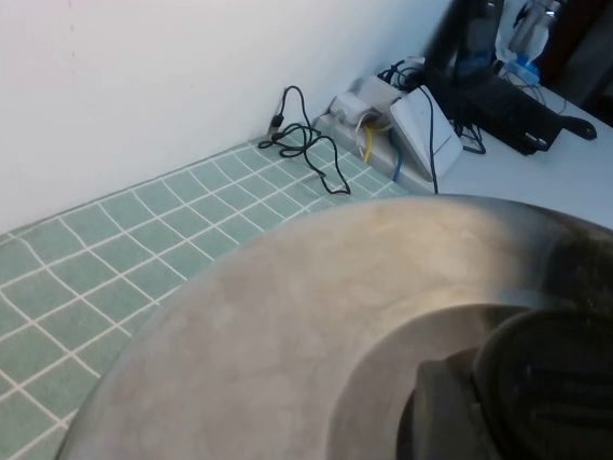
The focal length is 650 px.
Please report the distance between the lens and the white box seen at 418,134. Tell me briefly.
94.7 cm.
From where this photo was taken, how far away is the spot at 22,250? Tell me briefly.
Looks like 50.4 cm.
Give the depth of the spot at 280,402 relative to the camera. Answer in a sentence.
It's about 19.0 cm away.
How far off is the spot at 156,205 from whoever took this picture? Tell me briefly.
Estimated at 63.4 cm.
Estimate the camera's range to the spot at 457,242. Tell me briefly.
22.8 cm.
